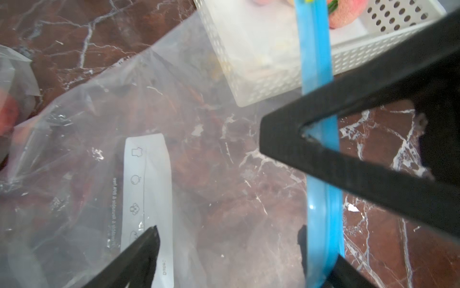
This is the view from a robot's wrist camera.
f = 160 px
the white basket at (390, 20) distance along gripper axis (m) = 0.292
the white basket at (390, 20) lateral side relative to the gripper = right
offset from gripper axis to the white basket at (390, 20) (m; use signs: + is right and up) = 0.293, 0.142
